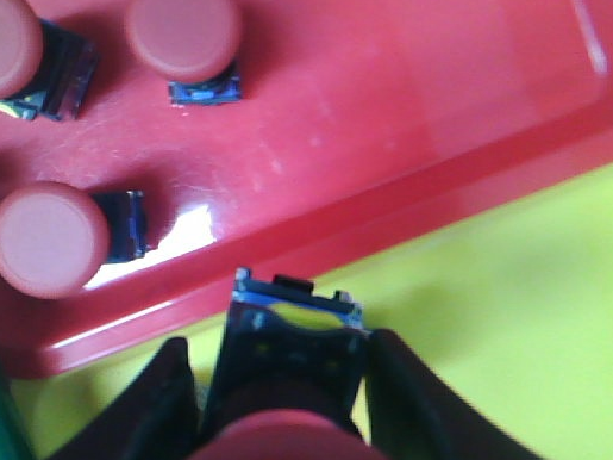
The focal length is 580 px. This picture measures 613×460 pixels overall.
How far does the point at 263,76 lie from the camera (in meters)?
0.269

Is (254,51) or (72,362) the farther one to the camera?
(254,51)

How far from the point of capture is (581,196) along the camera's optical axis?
279 mm

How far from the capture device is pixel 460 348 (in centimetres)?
28.0

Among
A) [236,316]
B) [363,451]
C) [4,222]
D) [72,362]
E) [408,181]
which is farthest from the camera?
[408,181]

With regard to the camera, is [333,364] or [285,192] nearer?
[333,364]

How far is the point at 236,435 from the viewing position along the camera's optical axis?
0.253ft

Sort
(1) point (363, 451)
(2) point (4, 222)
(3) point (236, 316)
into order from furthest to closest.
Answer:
1. (2) point (4, 222)
2. (3) point (236, 316)
3. (1) point (363, 451)

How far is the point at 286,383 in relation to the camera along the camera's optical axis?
0.103 metres

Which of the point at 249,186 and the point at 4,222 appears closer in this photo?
the point at 4,222

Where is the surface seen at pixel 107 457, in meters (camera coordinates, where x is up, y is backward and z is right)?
(-0.029, -0.074, -0.025)

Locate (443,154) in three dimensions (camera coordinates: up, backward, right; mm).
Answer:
(35, -273, 63)

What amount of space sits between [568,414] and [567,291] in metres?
0.058

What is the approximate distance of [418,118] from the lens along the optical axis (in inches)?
10.74

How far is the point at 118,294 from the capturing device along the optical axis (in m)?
0.258

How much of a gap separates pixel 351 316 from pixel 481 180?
0.502 ft

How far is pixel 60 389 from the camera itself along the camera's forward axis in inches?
10.09

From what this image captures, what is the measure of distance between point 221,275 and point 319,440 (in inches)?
6.77

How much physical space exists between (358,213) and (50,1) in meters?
0.169

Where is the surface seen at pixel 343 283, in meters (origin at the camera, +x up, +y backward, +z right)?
(-0.025, -0.275, 0.017)

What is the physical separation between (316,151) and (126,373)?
137 millimetres

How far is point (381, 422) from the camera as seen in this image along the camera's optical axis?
10.4 centimetres

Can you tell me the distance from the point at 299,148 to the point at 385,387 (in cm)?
18.5
